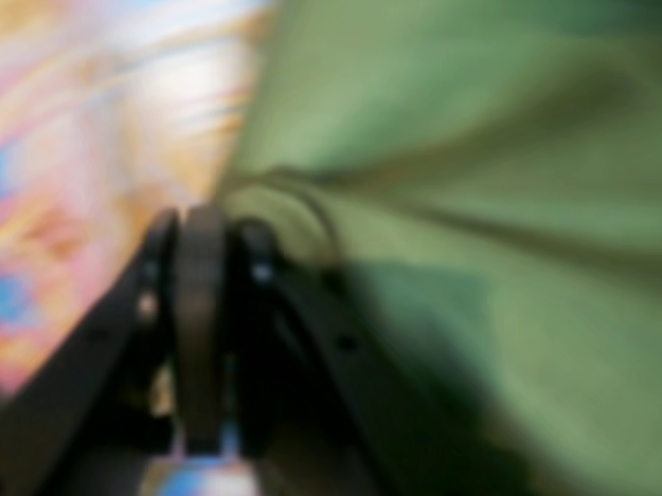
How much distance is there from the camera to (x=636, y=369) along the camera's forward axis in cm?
11.5

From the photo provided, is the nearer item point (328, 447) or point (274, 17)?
point (328, 447)

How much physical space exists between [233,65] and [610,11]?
68mm

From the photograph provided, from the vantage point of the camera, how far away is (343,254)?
11.3 cm

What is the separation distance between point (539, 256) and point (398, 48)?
0.149 feet

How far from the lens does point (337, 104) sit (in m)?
0.113

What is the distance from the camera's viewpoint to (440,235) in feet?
0.372

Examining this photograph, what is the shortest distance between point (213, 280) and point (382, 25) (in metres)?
0.057

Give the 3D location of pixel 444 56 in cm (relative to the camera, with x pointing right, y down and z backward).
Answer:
(1.9, -3.4, -11.2)

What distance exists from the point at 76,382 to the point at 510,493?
0.165 ft

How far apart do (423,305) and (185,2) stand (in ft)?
0.262

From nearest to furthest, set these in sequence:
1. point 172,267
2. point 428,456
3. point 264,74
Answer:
point 428,456 < point 172,267 < point 264,74

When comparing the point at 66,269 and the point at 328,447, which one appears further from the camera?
the point at 66,269

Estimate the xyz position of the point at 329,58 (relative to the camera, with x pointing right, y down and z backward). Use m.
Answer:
(-0.001, -0.035, -0.113)

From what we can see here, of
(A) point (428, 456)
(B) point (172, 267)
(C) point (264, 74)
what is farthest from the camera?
(C) point (264, 74)

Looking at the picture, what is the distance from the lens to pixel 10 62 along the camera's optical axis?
0.418 ft

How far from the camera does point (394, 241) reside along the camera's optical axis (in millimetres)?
113

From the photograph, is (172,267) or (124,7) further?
(124,7)

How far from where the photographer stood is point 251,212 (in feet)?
0.372

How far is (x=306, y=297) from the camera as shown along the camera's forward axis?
0.092 metres

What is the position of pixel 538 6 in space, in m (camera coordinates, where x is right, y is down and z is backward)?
(0.035, -0.041, -0.112)

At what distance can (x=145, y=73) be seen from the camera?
0.125m

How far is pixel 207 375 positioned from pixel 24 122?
0.082 meters
